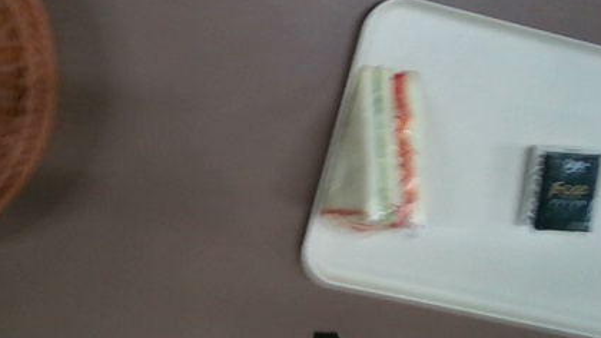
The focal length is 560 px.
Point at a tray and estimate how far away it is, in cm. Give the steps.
Position in the image: (511, 269)
Edges: (484, 317), (554, 35)
Apparent size = √((554 − 484)² + (317 − 35)²) = 291 px
True size ≈ 26.9 cm
Depth = focal length × true size / apparent size = 560 × 26.9 / 291 = 51.8 cm
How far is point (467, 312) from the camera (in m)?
0.525
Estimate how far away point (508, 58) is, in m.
0.491
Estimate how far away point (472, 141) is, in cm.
50.0
